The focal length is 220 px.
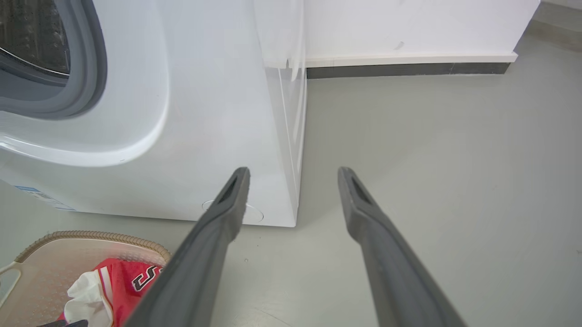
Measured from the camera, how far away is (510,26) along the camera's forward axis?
0.623 meters

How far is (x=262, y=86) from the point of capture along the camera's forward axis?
0.200 m

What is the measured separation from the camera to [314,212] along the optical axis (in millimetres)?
504

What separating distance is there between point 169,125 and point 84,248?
0.330m

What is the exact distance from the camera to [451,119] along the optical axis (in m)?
0.634

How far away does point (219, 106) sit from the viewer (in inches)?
8.70

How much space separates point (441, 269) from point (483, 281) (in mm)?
71

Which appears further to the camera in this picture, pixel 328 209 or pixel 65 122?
pixel 328 209

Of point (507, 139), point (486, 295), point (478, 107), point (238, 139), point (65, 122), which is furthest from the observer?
point (478, 107)

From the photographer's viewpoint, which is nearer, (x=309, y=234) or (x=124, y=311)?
(x=124, y=311)

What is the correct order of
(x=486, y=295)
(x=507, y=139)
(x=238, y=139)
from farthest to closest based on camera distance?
(x=507, y=139) > (x=486, y=295) > (x=238, y=139)

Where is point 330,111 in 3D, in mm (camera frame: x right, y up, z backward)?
(132, 153, -712)

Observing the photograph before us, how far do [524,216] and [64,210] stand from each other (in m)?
1.064

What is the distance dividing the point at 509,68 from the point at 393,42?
44.6 cm

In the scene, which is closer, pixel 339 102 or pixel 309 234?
pixel 309 234

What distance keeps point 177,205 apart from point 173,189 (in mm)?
66

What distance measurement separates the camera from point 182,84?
0.204 m

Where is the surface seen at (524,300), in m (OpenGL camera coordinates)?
(0.405, -0.243, -0.354)

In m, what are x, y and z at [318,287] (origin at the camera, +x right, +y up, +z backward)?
(0.053, -0.236, -0.410)

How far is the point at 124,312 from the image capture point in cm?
30.7

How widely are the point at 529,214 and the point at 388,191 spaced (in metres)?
0.287

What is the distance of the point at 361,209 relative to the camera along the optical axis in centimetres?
8.5

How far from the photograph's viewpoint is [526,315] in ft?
1.119
